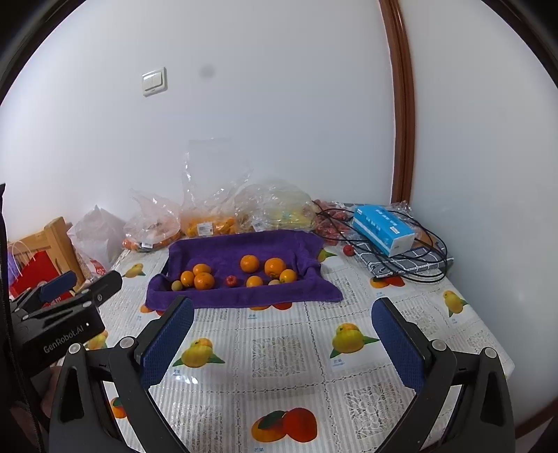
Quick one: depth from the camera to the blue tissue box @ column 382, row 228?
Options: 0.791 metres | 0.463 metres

0.463 metres

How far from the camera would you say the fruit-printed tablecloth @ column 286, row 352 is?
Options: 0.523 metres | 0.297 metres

0.297 metres

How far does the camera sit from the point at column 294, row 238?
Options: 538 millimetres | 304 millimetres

538 millimetres

